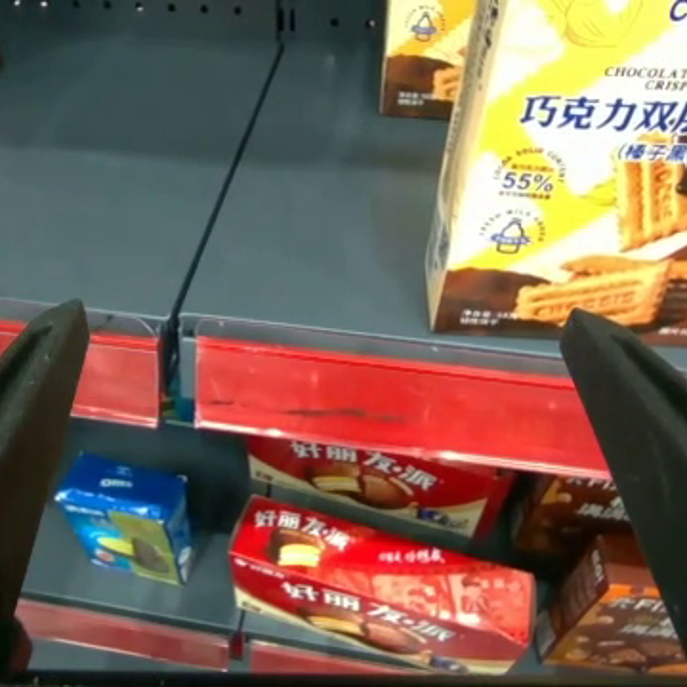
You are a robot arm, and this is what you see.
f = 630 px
What is the longest dimension of the red pack at <384, 573>? Reply in plain English.
I'd guess 24.3 centimetres.
Along the viewing direction, how far away is the blue pack at <126, 523>? Reply in plain English.
It's roughly 54.7 centimetres from the lens.
Between the yellow-and-brown biscuit box at <634, 172> and the red pack at <384, 573>, how far is it? Reply in plain English.
Straight line: 39.3 centimetres.
